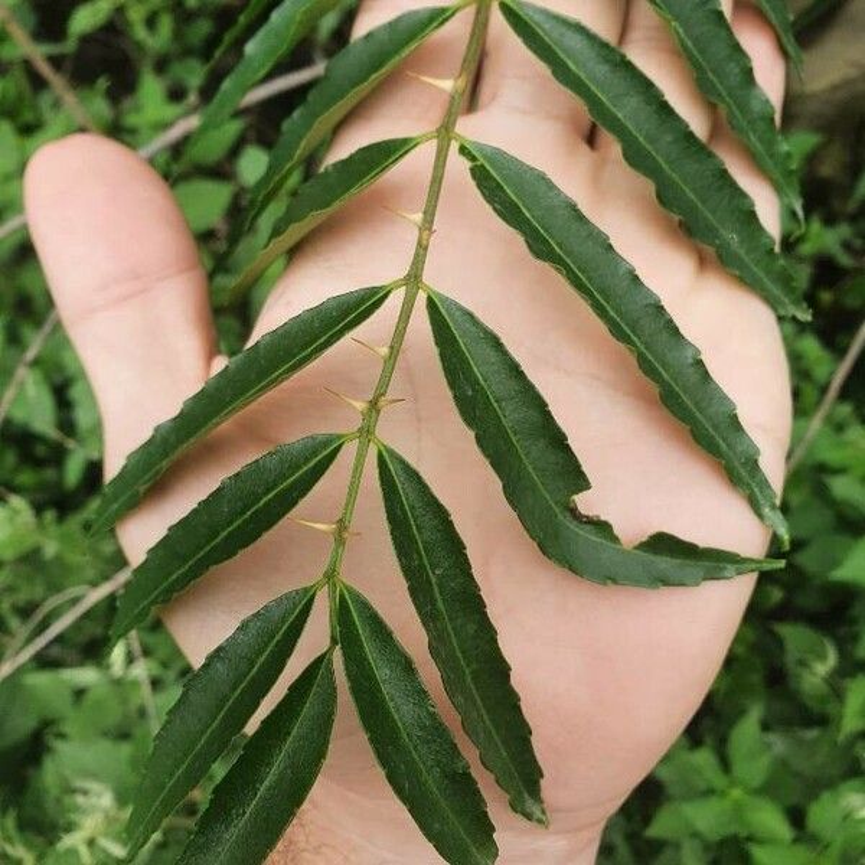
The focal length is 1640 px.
**From this photo, how wide is the brown twig located at (829, 398)?**
~0.3 centimetres

**Determine the length of the green leaflet located at (624, 312).**
~7.5 centimetres

**Is the brown twig located at (829, 398) nearer the camera than the green leaflet located at (624, 312), or is it the reverse?**
the green leaflet

**How far do you reckon the brown twig located at (829, 398) is from the green leaflet located at (624, 312)?**
~8.5 centimetres

